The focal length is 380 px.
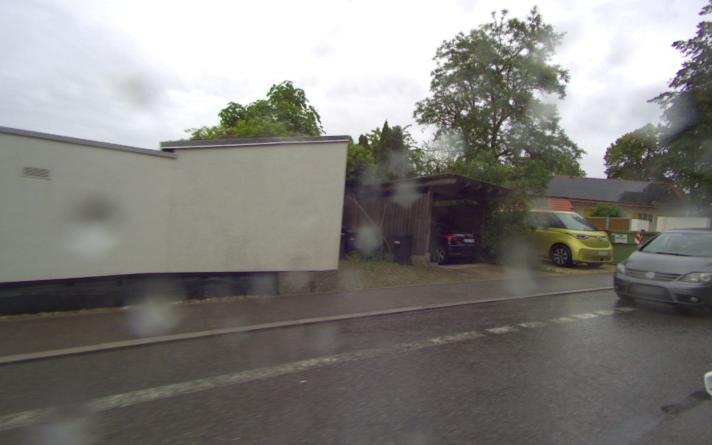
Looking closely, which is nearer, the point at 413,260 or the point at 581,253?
the point at 413,260

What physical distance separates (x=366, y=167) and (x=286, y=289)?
22.9 ft

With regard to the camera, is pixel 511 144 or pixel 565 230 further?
pixel 511 144

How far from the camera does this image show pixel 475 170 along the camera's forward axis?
13500mm

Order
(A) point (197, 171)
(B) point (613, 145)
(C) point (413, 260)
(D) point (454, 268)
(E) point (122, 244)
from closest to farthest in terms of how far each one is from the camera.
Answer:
(E) point (122, 244) < (A) point (197, 171) < (D) point (454, 268) < (C) point (413, 260) < (B) point (613, 145)

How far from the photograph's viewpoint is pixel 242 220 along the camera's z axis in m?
6.58

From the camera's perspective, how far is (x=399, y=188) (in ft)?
42.1

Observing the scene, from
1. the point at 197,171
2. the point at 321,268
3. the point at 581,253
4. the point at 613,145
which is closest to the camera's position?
the point at 197,171

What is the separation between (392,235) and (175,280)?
6.73 m

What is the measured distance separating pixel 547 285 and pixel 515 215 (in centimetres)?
382

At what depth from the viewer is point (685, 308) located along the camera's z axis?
280 inches

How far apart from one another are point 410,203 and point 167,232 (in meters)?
7.31

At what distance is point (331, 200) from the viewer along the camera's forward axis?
7429 mm

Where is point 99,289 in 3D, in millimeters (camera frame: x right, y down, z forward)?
(-3706, 933, 5464)

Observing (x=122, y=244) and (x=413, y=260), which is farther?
(x=413, y=260)

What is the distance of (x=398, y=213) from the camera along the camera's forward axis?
11.9 m

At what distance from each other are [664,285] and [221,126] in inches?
413

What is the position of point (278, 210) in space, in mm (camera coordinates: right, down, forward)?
(-1406, -210, 6880)

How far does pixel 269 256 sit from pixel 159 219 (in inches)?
73.9

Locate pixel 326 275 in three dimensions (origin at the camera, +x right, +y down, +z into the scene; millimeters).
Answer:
(-562, 986, 7346)

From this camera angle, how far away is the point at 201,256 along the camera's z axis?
6229 millimetres

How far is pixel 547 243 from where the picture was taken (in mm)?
13081

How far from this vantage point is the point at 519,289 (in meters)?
8.23
